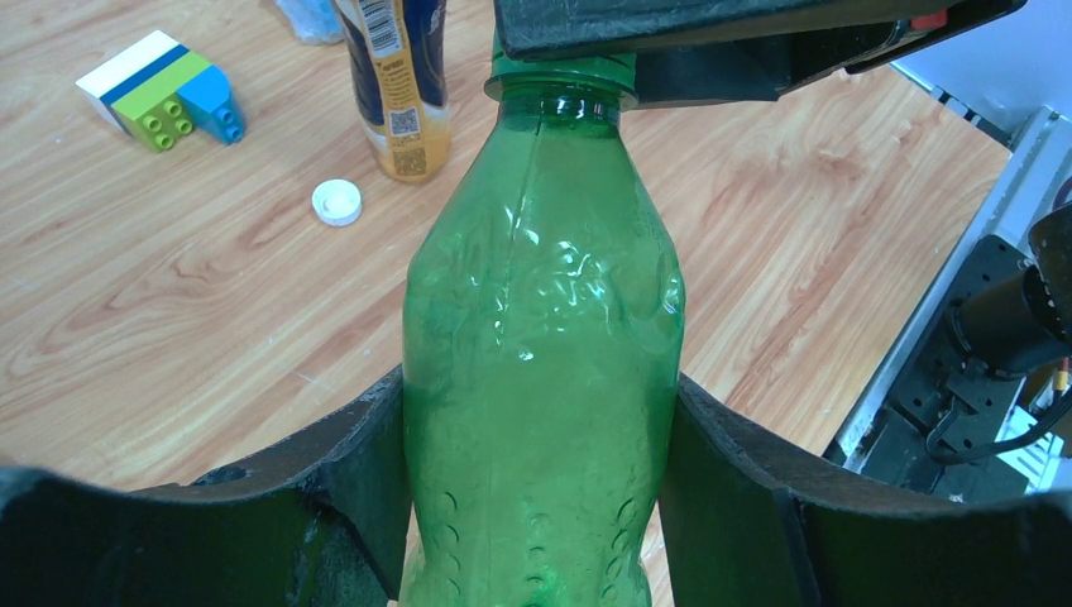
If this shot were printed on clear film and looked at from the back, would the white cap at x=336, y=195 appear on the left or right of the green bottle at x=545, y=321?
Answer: right
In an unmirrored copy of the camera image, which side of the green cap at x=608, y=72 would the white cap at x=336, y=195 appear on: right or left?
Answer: left
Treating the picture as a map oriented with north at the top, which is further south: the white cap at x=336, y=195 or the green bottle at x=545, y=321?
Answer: the green bottle
